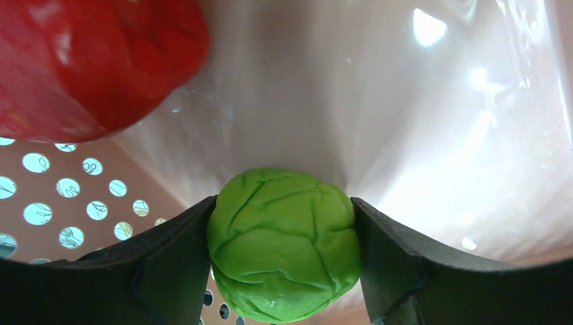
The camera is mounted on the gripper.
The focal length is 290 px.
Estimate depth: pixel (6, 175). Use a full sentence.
Pixel (6, 175) lies at roughly 10.3 cm from the camera.
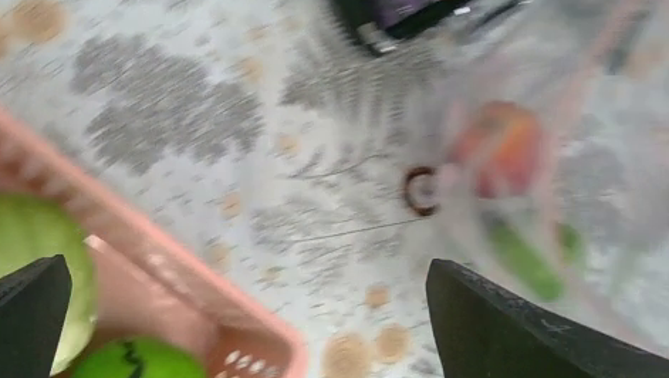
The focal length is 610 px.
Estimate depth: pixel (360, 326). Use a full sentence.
Pixel (360, 326) lies at roughly 45.3 cm from the camera.
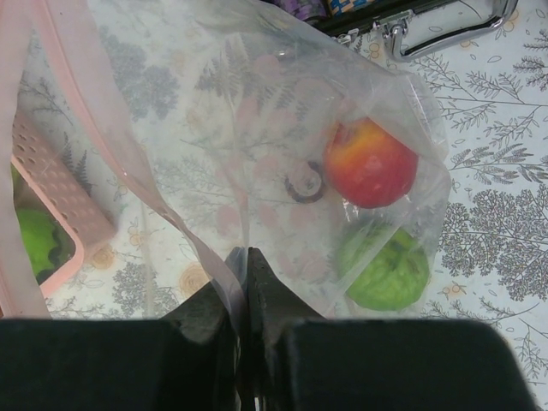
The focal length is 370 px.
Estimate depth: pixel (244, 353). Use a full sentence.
Pixel (244, 353) lies at roughly 9.8 cm from the camera.
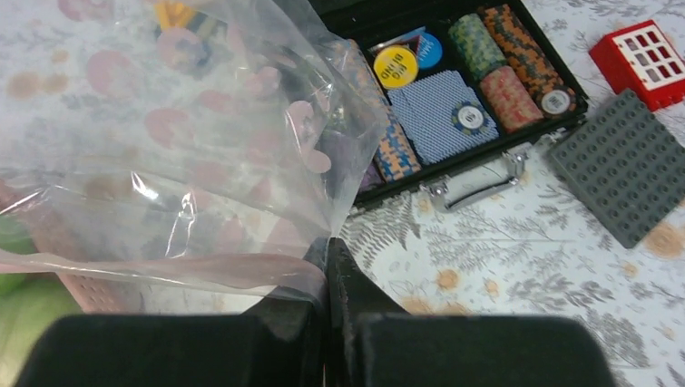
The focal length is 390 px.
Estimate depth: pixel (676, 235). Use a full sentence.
Pixel (676, 235) lies at roughly 42.1 cm from the camera.
